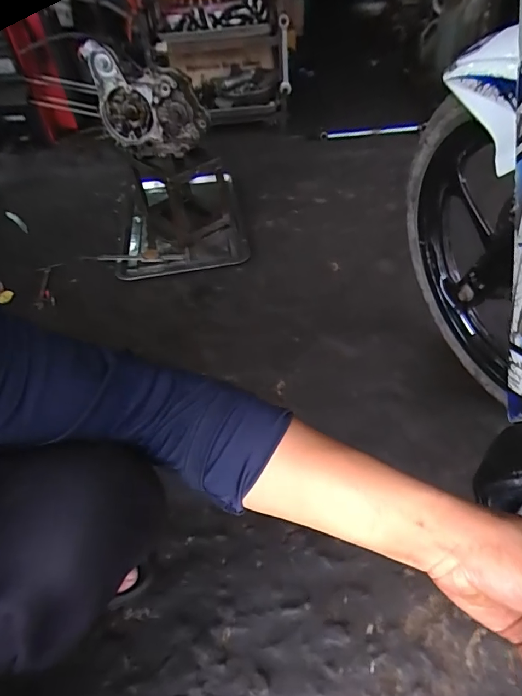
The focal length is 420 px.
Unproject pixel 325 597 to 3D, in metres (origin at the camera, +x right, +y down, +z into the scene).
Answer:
(0.087, 0.337, 0.567)

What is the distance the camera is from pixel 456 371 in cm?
80.8

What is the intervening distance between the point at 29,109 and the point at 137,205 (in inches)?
32.22

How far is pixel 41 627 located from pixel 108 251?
0.949 metres

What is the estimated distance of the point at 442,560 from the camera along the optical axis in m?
0.271

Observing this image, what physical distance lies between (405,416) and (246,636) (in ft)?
1.433

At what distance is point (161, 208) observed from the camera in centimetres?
118.3

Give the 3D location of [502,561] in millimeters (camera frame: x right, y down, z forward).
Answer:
(140, 124, 245)

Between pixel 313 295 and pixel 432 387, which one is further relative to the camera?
pixel 313 295

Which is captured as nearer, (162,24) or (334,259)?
(334,259)

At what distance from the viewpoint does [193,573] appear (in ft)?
1.959

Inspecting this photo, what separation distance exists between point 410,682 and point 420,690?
0.041 ft

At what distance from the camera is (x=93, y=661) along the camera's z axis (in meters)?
0.525

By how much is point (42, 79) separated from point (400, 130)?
1167mm

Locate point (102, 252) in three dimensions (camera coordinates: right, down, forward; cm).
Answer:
(-40.6, -24.5, 107.9)

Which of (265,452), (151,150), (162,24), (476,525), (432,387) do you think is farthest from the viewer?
(162,24)

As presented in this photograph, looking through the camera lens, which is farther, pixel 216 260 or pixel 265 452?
pixel 216 260

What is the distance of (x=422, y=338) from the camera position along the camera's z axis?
876 mm

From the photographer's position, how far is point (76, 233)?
1.198 metres

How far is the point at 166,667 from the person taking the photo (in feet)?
1.719

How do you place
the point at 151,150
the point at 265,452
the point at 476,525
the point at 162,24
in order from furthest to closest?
the point at 162,24 → the point at 151,150 → the point at 265,452 → the point at 476,525

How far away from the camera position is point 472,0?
205.8 centimetres

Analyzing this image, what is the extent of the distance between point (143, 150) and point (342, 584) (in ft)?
3.227
